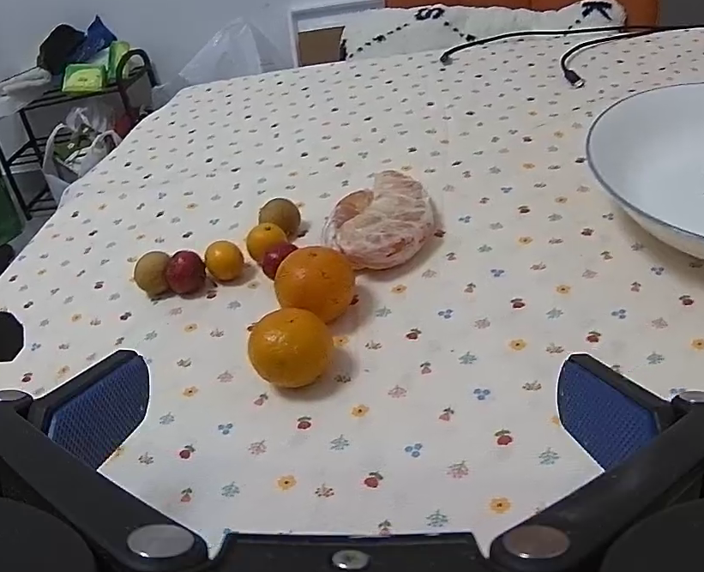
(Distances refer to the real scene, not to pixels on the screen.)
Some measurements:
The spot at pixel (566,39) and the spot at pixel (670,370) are forty-seven centimetres apart.
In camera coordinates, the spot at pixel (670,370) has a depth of twenty-seven centimetres.
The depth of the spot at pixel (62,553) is six centimetres.
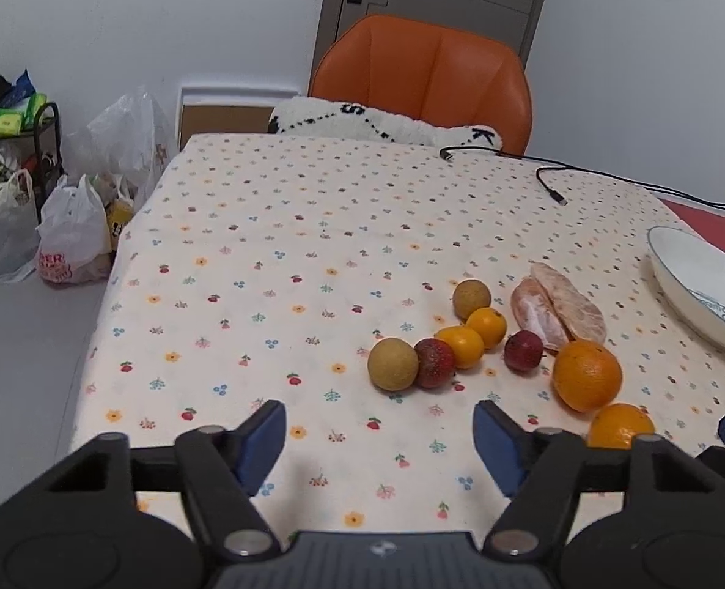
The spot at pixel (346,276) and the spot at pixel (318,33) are one hundred fifty-one centimetres apart.
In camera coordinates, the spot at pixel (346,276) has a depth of thirty-one centimetres.
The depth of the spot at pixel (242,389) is twenty-two centimetres.
